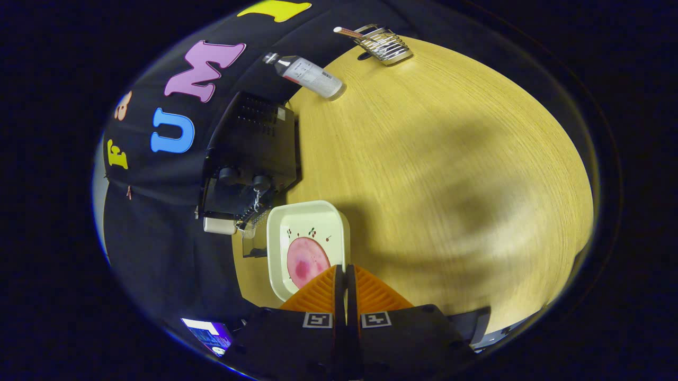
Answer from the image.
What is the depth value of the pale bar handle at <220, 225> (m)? ~0.619 meters
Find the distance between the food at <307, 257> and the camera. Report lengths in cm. ~18.4 centimeters
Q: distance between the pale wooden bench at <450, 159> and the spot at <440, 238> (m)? ~0.096 meters
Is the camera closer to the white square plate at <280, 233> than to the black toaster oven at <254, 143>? yes
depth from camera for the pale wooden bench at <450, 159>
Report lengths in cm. ~15.5 centimeters
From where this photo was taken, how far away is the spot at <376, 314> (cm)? ~6.5 centimeters
